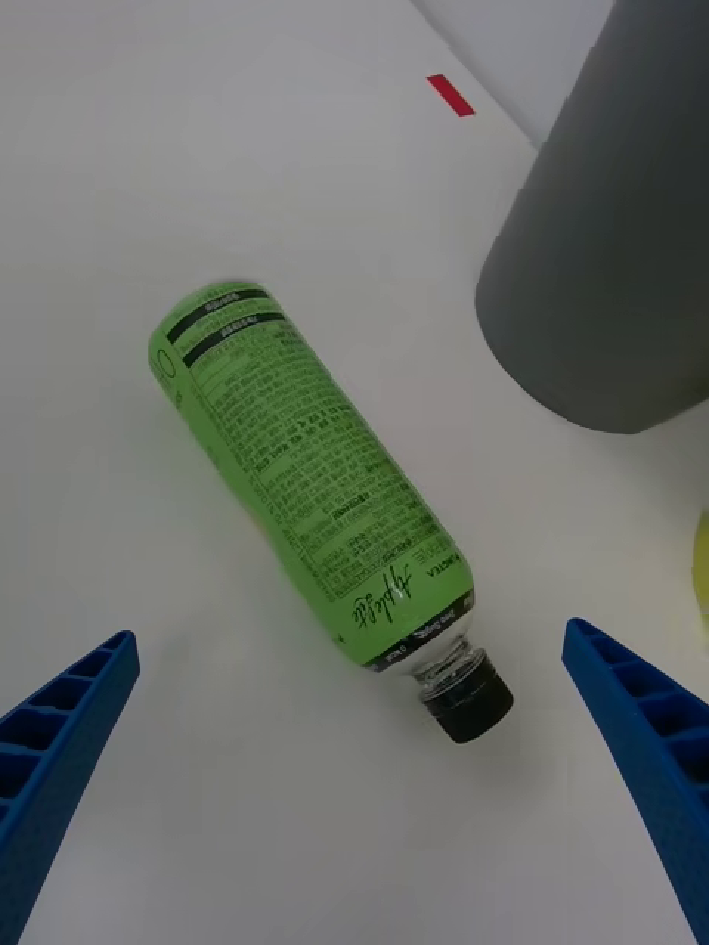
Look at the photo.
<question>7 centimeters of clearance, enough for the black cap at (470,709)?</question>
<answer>yes</answer>
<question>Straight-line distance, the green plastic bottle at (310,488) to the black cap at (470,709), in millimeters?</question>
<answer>My estimate is 101 millimeters.</answer>
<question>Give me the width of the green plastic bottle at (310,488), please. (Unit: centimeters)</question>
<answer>Around 5.8 centimeters across.</answer>
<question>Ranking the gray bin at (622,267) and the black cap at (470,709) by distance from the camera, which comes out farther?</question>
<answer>That's the gray bin.</answer>
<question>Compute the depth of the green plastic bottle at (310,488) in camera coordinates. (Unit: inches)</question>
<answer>About 8.4 inches from the camera.</answer>
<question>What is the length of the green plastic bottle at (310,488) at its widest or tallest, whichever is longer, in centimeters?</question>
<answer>I make the green plastic bottle at (310,488) about 20.2 centimeters.</answer>
